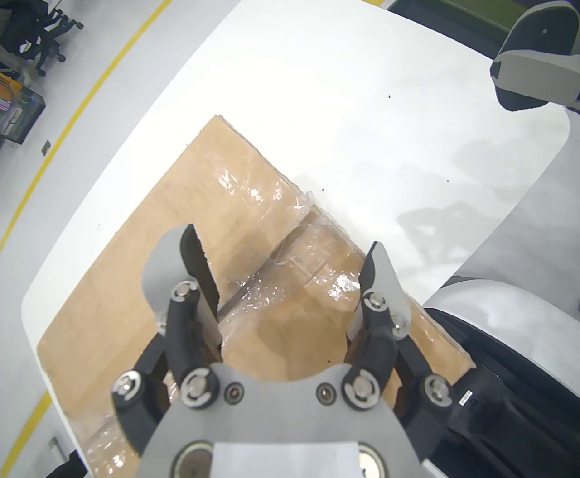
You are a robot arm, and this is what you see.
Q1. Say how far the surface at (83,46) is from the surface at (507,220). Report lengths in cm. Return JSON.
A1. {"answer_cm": 330.7}

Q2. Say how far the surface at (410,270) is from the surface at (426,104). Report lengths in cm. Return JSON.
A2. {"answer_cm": 22.9}

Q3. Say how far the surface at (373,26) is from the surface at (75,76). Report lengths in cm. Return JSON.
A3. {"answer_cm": 259.0}

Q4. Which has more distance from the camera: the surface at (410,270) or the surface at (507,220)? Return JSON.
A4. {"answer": "surface at (507,220)"}

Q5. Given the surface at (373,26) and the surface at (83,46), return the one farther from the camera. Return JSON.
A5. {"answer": "surface at (83,46)"}

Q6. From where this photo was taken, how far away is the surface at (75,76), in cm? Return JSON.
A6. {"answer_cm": 167.5}

